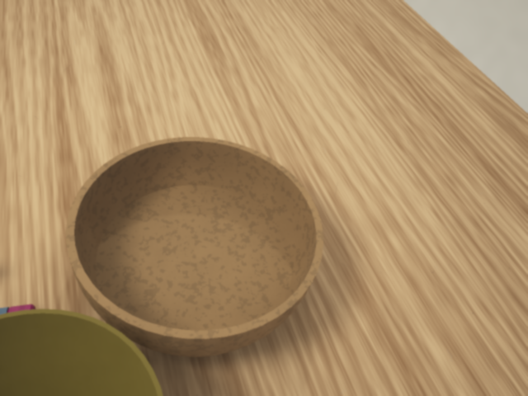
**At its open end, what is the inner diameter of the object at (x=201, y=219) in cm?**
12.3

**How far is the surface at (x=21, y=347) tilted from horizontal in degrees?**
61

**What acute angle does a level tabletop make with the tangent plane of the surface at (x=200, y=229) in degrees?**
0

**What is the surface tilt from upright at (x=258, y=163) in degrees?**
1

